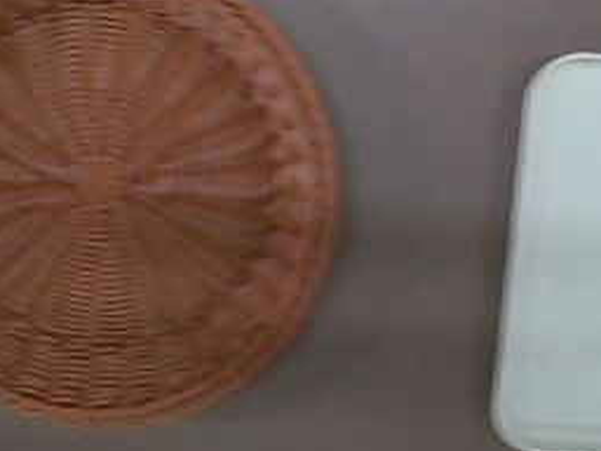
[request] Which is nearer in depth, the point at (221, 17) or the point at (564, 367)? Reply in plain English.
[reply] Of the point at (221, 17) and the point at (564, 367), the one in front from the camera's view is the point at (221, 17).
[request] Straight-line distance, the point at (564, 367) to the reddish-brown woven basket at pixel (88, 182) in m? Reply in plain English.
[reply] The real-world distance between the point at (564, 367) and the reddish-brown woven basket at pixel (88, 182) is approximately 0.33 meters.
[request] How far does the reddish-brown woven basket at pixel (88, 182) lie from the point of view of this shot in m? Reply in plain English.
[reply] By my estimate, the reddish-brown woven basket at pixel (88, 182) is 0.58 meters from the camera.
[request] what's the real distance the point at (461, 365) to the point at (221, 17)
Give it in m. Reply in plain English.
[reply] The 3D distance between the point at (461, 365) and the point at (221, 17) comes to 0.28 meters.
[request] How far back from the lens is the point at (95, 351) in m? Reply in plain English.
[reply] The distance between the lens and the point at (95, 351) is 0.59 meters.
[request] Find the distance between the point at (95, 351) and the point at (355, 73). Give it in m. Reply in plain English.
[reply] The distance separating the point at (95, 351) and the point at (355, 73) is roughly 0.24 meters.
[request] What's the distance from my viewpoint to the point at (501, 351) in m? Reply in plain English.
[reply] In camera coordinates, the point at (501, 351) has a depth of 0.60 meters.
